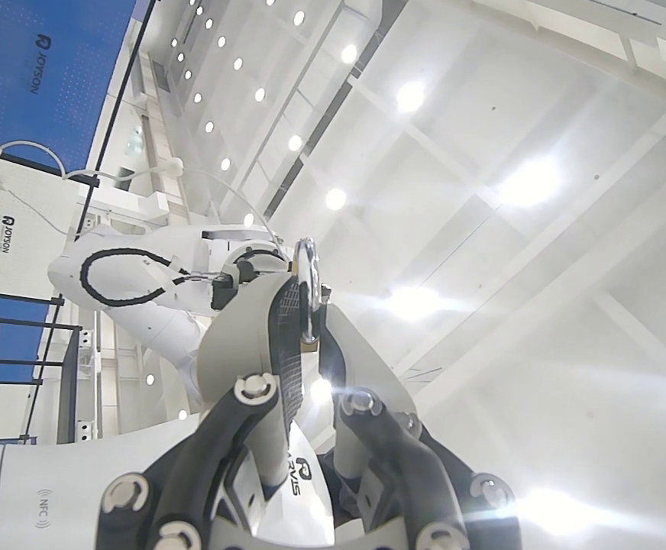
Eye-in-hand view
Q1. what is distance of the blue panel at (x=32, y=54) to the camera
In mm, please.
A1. 2414 mm.

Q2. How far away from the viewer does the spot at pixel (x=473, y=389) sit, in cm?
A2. 696.5 cm.

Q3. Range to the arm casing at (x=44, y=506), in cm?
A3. 32.6 cm.

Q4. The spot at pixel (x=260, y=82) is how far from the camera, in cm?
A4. 1181.3 cm.

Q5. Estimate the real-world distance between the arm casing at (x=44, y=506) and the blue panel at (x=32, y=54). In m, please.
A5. 3.246 m.

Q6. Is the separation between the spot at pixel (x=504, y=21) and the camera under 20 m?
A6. Yes.

